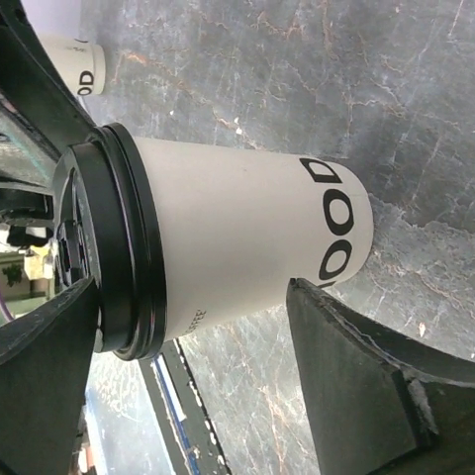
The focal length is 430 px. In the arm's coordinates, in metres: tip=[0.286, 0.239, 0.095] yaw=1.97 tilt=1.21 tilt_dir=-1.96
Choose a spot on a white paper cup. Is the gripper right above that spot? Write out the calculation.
White paper cup: at (197, 222)
Spot straight below the gripper: (341, 265)
Offset right in the picture ≈ 0.008 m (measured parallel to the ground, though from here the point appears left of the landing spot)
Offset up in the picture ≈ 0.024 m
Picture right, in the arm's axes = (cos(yaw), sin(yaw)) = (cos(1.97), sin(1.97)) = (-0.389, 0.921)
Picture up, in the arm's axes = (-sin(yaw), cos(yaw)) = (-0.921, -0.389)
Move = offset right × picture right + offset up × picture up = 0.008 × (-0.389, 0.921) + 0.024 × (-0.921, -0.389) = (-0.025, -0.002) m
New position = tip + move = (0.286, 0.239) + (-0.025, -0.002) = (0.261, 0.237) m
Length of the move = √((-0.025)² + (-0.002)²) = 0.025 m
Lined up (within 0.02 m)? 0.025 ≥ 0.02, so no
